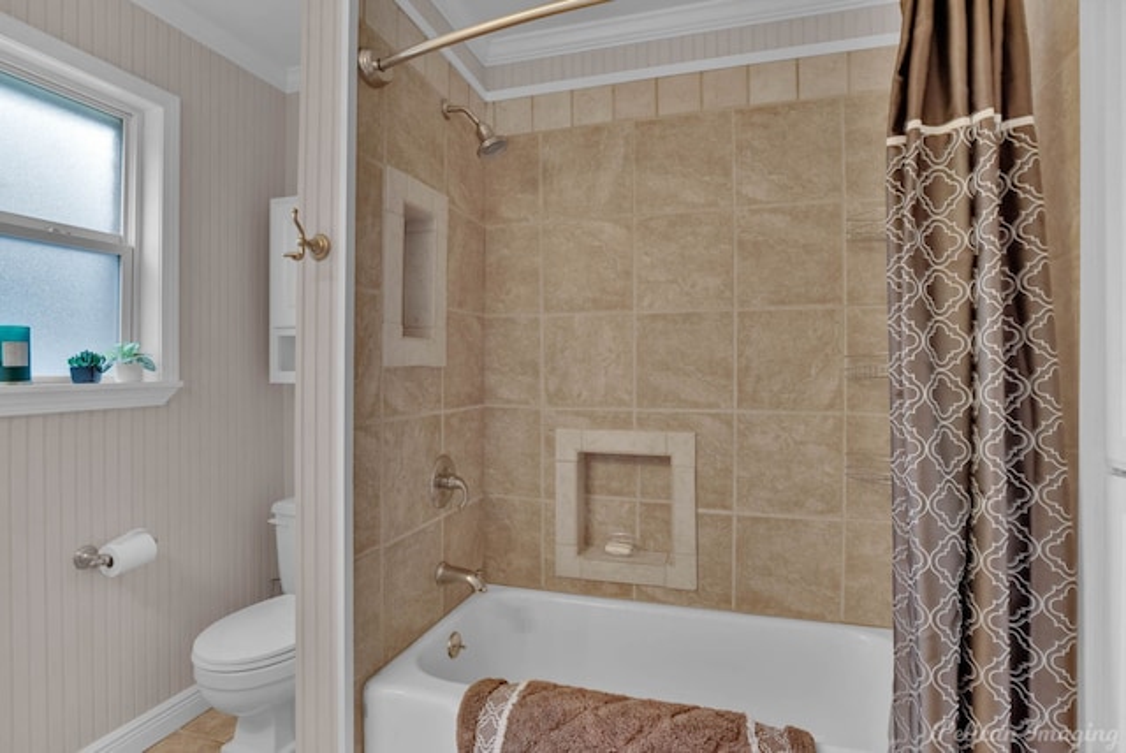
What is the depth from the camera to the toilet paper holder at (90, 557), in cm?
193.4
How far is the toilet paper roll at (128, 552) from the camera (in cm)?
196.5
